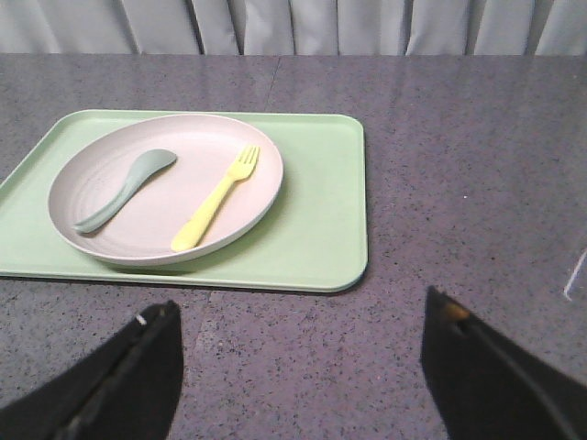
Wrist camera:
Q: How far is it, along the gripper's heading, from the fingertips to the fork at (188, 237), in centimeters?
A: 27.7 cm
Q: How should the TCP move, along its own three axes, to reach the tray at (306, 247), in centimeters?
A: Right: 1.0 cm, down: 10.3 cm, forward: 26.9 cm
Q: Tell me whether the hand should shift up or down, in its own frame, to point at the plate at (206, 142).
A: Down
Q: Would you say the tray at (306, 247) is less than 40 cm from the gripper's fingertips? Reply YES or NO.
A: YES
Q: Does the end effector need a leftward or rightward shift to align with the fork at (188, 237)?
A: Left
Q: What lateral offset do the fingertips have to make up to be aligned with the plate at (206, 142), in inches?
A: Left: 4.1 in
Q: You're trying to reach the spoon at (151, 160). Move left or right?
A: Left
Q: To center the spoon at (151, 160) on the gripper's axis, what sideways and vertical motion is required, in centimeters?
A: Left: 15.4 cm, down: 5.0 cm
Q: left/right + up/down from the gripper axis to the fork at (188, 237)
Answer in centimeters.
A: Left: 9.8 cm, down: 9.7 cm
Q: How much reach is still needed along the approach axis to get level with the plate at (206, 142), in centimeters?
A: 41.7 cm
